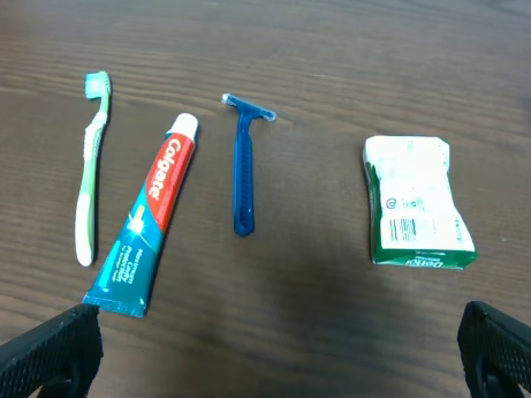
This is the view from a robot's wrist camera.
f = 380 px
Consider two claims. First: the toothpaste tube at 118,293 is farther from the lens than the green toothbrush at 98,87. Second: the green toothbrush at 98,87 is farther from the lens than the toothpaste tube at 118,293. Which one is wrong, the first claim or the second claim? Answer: the first claim
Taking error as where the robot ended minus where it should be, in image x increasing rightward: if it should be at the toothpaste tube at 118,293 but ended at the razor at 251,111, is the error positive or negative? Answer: positive
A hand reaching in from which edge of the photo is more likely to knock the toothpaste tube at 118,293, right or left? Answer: left
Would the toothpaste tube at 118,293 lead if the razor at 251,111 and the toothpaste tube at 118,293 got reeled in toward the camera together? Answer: yes
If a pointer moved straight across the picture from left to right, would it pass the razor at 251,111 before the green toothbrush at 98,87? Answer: no
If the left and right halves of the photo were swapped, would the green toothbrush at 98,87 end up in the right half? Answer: yes
